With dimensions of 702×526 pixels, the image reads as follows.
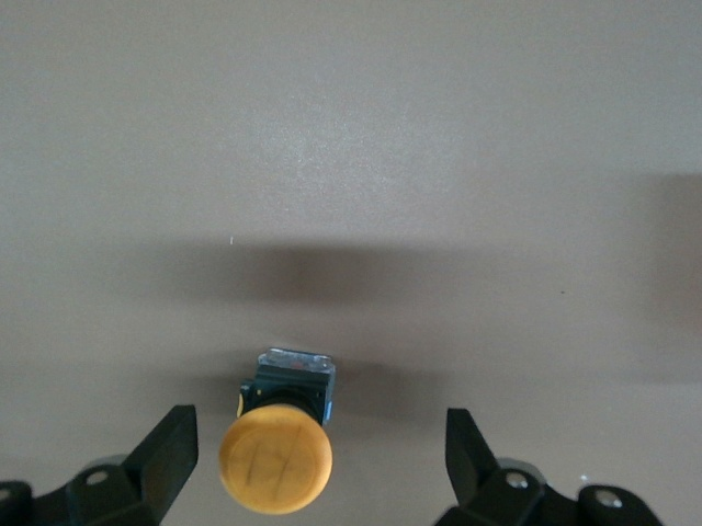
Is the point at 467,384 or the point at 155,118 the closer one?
the point at 155,118

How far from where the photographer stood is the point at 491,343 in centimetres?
22.2

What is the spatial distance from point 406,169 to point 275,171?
0.06 meters

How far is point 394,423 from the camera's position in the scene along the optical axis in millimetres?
224

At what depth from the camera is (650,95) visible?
0.21 metres

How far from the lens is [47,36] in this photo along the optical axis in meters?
0.20

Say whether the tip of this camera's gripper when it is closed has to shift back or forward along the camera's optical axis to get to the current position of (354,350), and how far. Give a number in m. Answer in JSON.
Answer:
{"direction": "forward", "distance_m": 0.055}

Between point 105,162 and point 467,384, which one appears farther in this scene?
point 467,384

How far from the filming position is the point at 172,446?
0.420 ft

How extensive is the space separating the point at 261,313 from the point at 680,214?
0.22m

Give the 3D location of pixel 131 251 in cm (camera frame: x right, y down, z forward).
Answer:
(-11.0, -0.7, 20.8)

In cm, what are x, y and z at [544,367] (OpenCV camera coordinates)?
(10.2, 5.5, 22.5)

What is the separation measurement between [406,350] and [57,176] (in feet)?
0.63

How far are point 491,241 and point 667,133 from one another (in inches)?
4.12

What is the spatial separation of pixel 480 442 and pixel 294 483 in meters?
0.06

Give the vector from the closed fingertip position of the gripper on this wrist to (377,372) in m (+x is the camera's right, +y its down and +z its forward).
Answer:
(0.023, -0.004, 0.057)

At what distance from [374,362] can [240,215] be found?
101mm

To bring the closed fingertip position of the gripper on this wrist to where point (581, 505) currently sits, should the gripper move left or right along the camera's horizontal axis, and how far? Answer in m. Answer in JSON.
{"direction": "right", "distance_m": 0.064}

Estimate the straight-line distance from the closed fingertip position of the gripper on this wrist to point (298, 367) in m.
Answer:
0.04

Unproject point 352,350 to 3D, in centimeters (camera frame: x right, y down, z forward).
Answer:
(-0.1, 4.4, 21.9)

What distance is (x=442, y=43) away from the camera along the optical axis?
203mm

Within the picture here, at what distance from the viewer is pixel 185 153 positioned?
0.20 m

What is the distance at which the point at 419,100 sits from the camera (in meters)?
0.21

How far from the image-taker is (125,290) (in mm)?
210
